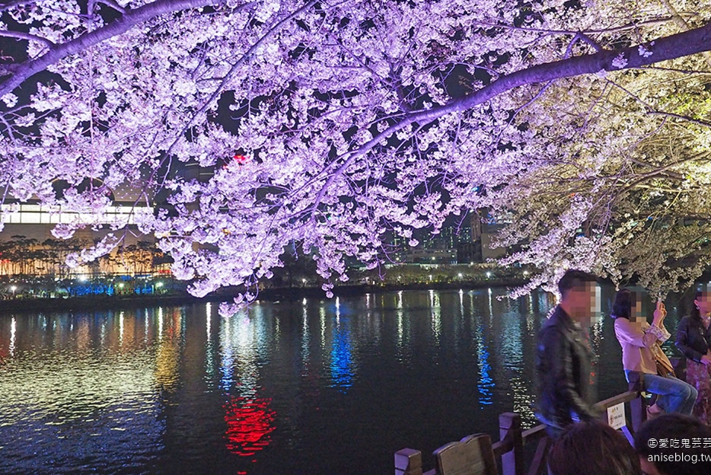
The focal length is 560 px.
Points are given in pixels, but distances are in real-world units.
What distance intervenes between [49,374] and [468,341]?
57.5ft

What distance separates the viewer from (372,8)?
6.65m

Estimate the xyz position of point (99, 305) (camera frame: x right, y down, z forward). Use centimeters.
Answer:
(-2479, 659, 5361)

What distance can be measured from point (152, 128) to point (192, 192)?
5.25ft

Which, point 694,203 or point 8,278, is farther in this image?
point 8,278

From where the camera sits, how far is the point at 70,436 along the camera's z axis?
13851mm

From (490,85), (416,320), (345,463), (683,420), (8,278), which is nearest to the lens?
(683,420)

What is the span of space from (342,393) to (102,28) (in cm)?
1513

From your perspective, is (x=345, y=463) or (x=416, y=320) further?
(x=416, y=320)

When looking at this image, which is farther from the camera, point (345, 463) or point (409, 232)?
point (345, 463)

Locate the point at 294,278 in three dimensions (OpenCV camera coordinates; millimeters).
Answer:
(-6481, 4358, 59594)

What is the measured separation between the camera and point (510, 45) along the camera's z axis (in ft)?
24.1

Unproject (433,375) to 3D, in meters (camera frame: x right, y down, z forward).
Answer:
(2.63, 4.67, 18.93)

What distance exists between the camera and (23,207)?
5910cm

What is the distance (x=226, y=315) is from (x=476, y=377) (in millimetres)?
12485

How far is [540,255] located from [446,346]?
16.1 m

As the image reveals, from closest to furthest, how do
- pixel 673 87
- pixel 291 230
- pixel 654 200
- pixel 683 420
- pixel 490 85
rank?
pixel 683 420 → pixel 490 85 → pixel 291 230 → pixel 673 87 → pixel 654 200

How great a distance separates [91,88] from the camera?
20.7ft

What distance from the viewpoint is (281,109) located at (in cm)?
711

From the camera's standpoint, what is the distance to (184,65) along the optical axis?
6050mm

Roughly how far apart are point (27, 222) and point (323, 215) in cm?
6485

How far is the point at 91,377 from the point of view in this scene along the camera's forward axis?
67.3 feet

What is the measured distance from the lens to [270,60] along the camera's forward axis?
6583 mm
